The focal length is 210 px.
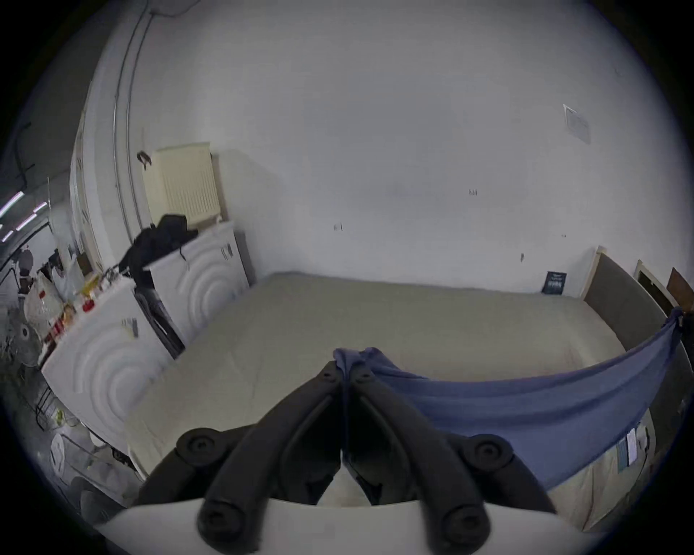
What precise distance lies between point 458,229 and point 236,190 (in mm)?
1229

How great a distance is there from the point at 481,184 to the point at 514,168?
197 mm

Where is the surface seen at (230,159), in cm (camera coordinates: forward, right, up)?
(94.1, -68.2, 69.8)

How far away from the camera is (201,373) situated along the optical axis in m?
0.540

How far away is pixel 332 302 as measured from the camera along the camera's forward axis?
88.3cm

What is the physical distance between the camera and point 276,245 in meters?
1.151

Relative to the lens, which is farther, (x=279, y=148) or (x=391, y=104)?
(x=279, y=148)

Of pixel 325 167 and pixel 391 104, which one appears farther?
pixel 325 167

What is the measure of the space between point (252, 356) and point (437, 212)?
95.1cm

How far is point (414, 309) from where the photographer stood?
81.2cm

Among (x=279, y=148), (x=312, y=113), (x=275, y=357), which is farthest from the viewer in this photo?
(x=279, y=148)

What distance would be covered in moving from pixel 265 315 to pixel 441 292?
2.650ft

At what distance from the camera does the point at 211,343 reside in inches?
26.17

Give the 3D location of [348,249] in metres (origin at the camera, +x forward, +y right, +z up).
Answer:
(1.048, 0.004, 0.148)

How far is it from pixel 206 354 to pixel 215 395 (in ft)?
0.647

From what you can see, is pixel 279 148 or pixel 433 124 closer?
pixel 433 124

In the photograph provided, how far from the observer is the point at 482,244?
2.777 ft

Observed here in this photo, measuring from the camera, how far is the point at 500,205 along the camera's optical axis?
2.406ft

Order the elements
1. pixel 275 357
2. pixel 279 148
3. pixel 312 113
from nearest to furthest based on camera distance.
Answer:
pixel 275 357, pixel 312 113, pixel 279 148

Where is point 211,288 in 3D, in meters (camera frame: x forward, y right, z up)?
(0.897, -0.691, -0.049)

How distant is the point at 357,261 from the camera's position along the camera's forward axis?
1067mm

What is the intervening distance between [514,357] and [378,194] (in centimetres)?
86.1

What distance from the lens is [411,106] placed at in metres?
0.632
